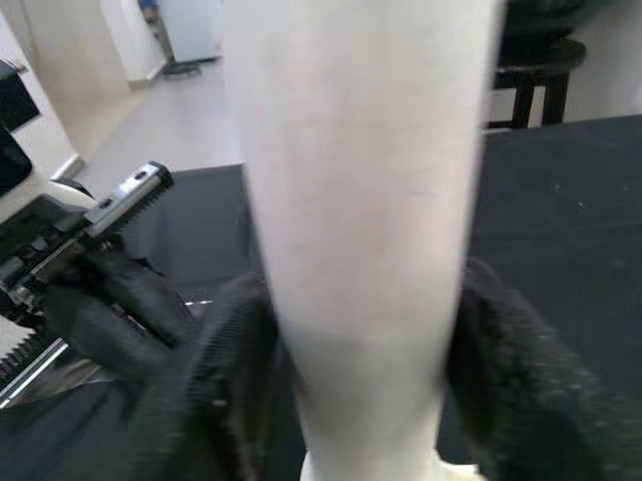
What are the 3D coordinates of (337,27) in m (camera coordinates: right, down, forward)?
(0.002, -0.025, 0.047)

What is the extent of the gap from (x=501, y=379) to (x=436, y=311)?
0.013 metres

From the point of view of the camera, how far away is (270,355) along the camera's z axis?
7.6 cm

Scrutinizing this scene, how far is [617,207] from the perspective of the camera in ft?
1.147

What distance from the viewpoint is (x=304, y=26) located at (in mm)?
47

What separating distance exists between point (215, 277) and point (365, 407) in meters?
0.277

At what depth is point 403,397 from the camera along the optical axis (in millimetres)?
74

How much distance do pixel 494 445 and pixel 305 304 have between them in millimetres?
37

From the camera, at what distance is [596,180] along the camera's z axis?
38.6 centimetres

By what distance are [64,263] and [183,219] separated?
0.243 m

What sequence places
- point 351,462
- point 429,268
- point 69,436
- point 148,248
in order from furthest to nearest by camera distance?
point 148,248 → point 69,436 → point 351,462 → point 429,268

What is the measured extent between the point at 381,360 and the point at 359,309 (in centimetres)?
1.2

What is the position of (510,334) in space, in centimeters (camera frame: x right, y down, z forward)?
(2.9, 1.5, 6.3)

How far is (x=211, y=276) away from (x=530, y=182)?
312 mm

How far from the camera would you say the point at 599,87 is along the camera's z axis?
86.3 centimetres

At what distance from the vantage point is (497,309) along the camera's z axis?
0.219ft

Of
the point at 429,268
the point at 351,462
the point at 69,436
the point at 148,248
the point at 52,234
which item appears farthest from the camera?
the point at 148,248

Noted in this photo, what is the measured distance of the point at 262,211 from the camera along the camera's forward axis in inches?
2.48

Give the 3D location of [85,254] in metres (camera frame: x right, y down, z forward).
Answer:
(-0.099, 0.007, 0.169)

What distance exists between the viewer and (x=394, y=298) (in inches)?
2.39

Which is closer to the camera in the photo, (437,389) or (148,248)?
(437,389)

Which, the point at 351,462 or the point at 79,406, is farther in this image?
the point at 79,406

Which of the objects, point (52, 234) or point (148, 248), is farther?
point (148, 248)
